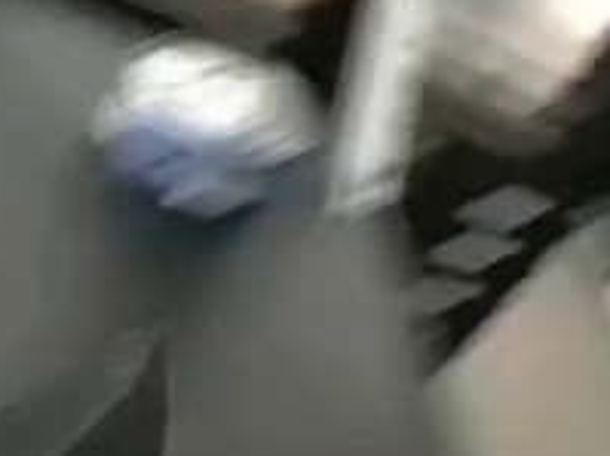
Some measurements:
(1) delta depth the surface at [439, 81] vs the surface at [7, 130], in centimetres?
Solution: 27.0
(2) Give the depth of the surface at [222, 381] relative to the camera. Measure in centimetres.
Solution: 36.4
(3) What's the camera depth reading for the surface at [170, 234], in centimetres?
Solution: 41.5
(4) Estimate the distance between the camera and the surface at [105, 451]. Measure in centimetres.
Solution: 8.6
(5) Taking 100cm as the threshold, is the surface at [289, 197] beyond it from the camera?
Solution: no
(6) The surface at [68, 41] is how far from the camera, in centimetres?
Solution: 48.7
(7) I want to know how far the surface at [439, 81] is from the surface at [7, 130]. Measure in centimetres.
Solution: 35.0
